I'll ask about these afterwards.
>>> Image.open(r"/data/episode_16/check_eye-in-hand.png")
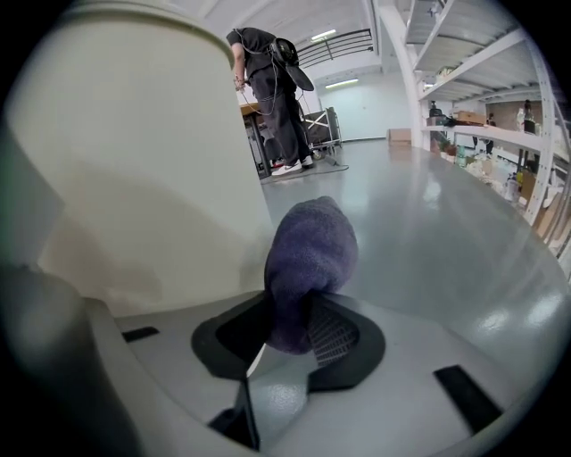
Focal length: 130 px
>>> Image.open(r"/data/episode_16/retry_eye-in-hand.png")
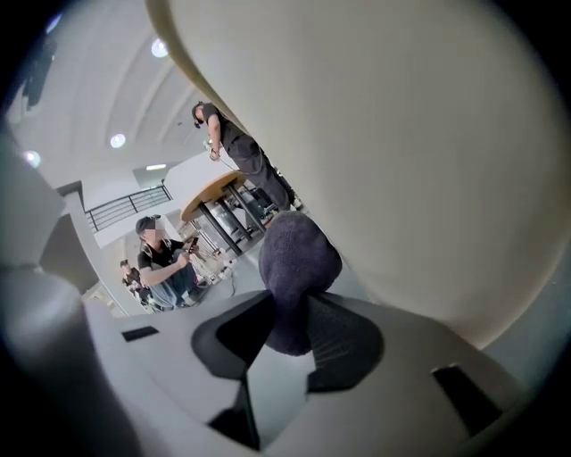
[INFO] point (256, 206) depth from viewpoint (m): 2.12
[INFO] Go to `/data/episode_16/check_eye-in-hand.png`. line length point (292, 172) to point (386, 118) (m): 4.80
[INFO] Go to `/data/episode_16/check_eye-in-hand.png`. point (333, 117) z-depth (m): 2.13
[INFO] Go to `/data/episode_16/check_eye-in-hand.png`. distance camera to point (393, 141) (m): 1.62
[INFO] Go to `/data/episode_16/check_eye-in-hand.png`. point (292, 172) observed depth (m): 1.22
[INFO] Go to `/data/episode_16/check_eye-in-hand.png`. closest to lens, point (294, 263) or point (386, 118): point (294, 263)
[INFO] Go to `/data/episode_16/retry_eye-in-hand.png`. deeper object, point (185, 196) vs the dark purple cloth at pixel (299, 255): point (185, 196)
